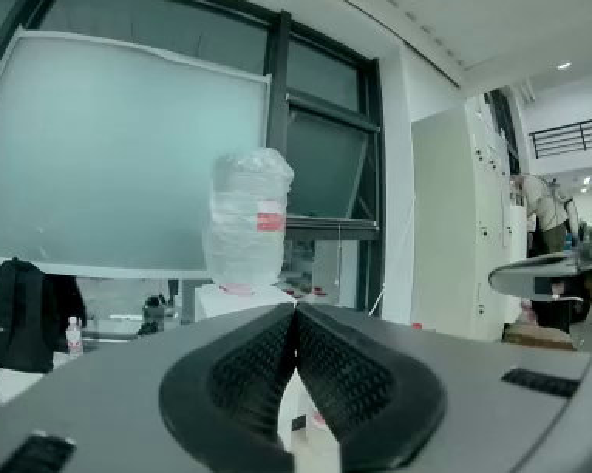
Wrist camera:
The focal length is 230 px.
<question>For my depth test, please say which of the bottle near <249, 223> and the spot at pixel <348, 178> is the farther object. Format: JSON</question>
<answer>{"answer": "spot at pixel <348, 178>"}</answer>
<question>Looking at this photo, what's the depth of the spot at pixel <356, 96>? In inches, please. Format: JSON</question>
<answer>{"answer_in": 67.8}</answer>
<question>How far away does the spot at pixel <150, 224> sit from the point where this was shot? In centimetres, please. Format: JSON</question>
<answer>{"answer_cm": 104.5}</answer>
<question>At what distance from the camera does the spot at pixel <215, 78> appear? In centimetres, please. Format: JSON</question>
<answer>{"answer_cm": 109.7}</answer>
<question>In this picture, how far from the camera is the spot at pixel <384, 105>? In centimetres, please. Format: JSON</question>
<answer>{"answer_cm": 162.2}</answer>
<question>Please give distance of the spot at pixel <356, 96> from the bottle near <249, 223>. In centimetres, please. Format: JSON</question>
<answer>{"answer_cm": 168.8}</answer>
